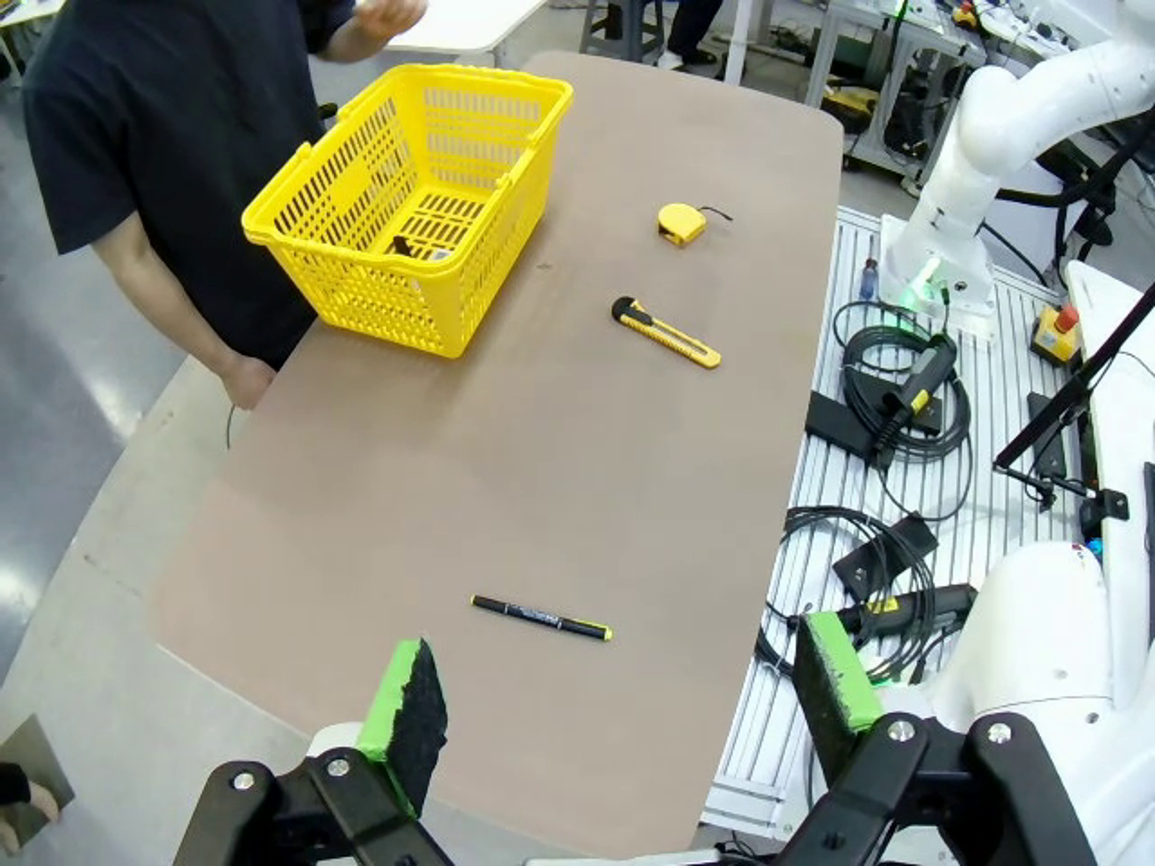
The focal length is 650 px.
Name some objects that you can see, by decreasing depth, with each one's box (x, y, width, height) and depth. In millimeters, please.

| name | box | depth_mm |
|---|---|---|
| yellow plastic basket | [242, 65, 330, 292] | 847 |
| yellow tape measure | [657, 204, 76, 43] | 824 |
| yellow utility knife | [612, 296, 110, 74] | 759 |

